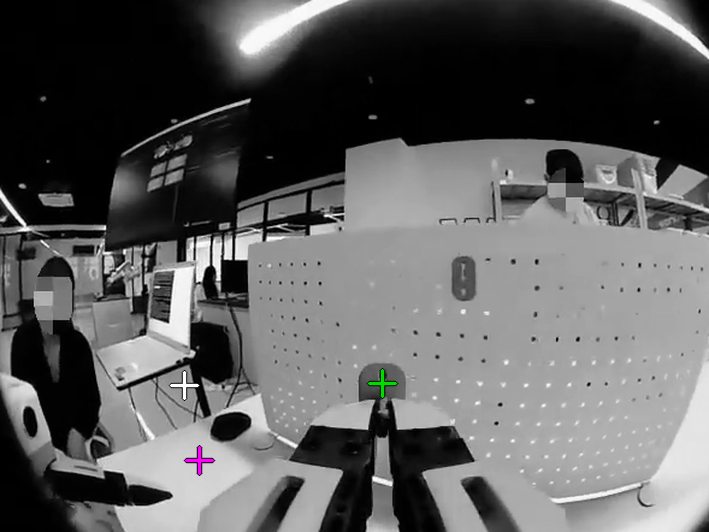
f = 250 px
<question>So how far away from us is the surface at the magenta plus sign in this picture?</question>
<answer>approximately 29.0cm</answer>
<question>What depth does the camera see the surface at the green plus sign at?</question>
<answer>approximately 12.1cm</answer>
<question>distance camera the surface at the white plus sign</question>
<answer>approximately 198.3cm</answer>
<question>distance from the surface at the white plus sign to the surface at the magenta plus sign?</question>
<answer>approximately 241.4cm</answer>
